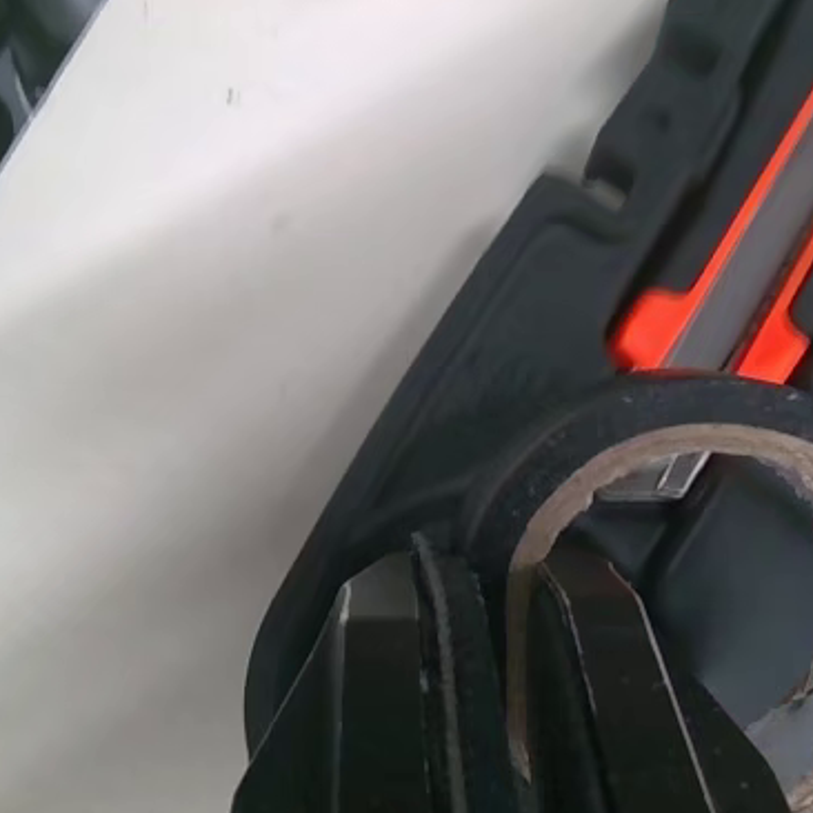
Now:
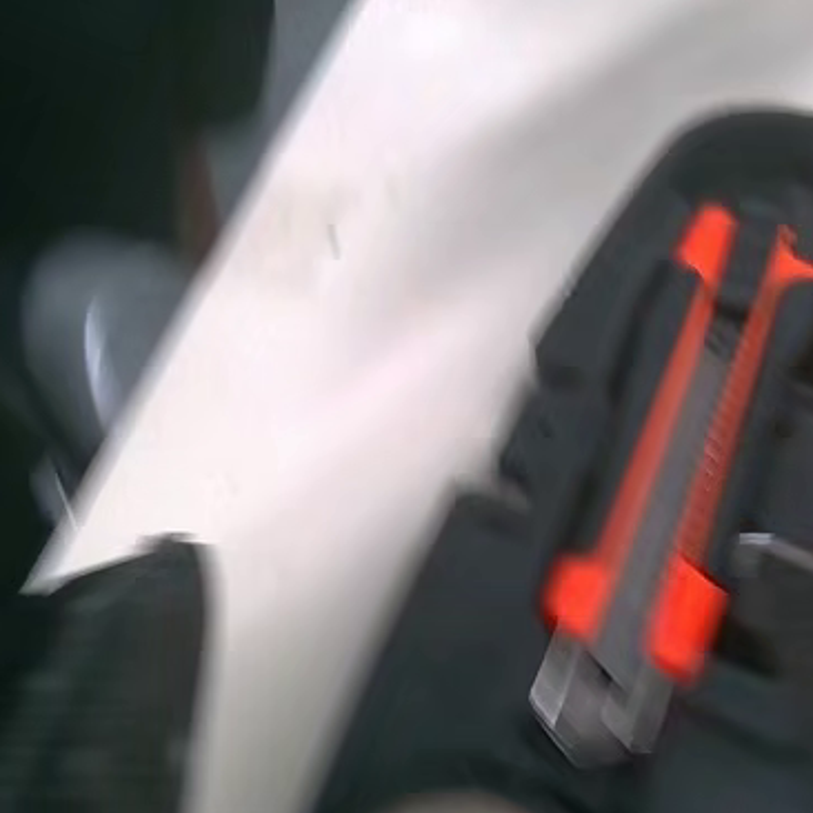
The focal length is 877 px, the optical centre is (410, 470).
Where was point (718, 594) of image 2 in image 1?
[807, 360]
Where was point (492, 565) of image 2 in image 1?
[567, 276]
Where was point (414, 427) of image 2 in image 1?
[485, 80]
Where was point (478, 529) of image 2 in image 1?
[560, 230]
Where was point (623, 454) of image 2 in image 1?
[738, 170]
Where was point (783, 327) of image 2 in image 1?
out of view
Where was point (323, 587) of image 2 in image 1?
[353, 259]
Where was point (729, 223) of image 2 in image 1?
out of view
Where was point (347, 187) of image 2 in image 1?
out of view
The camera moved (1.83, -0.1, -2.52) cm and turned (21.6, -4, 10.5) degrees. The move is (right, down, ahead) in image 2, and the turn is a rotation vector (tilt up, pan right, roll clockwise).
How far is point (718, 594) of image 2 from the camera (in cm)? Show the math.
Same point in image 1: (807, 360)
Lens distortion: small
Corrected for the turn = (807, 360) rotated by (-21.6, 4, -10.5) degrees = (890, 615)
Parallax in x = 890 - 718 = 172 px
Pixels from centre = 890 - 410 = 480 px
Depth = (focal length × move right - pixels from centre × move ahead) / parallax = (877 × 1.83 - 480 × (-2.52)) / 172 = (1604.91 - (-1209.6)) / 172 = 2814.51 / 172 = 16.4 cm
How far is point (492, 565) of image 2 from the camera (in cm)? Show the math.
Same point in image 1: (567, 276)
Lens distortion: small
Corrected for the turn = (567, 276) rotated by (-21.6, 4, -10.5) degrees = (620, 578)
Parallax in x = 620 - 492 = 128 px
Pixels from centre = 620 - 410 = 210 px
Depth = (focal length × move right - pixels from centre × move ahead) / parallax = (877 × 1.83 - 210 × (-2.52)) / 128 = (1604.91 - (-529.2)) / 128 = 2134.11 / 128 = 16.7 cm
